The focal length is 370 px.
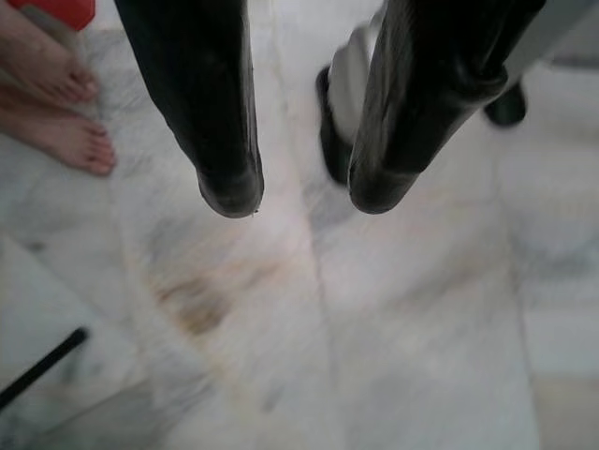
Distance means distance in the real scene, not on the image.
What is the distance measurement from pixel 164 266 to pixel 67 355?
9.10 inches

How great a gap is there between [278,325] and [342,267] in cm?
14.3

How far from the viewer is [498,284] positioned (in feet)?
1.982

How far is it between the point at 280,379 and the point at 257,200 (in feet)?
1.898

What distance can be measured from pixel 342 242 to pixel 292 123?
0.694 feet

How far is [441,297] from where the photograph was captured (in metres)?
0.606

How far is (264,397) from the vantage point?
61.5 cm

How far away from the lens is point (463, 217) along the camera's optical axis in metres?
0.604

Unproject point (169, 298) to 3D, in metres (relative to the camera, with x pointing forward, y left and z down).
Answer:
(0.618, 0.219, 0.117)

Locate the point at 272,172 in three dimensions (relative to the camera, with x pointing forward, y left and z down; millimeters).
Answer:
(610, 46, -94)

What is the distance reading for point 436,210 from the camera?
1.985ft

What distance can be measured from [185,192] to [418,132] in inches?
23.18

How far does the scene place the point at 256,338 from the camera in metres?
0.615

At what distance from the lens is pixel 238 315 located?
615 mm

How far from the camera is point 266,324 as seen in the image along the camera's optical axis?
0.614m

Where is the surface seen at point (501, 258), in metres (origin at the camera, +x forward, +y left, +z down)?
(0.604, -0.329, 0.048)

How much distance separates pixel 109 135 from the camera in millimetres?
615

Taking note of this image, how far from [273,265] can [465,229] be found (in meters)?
0.321
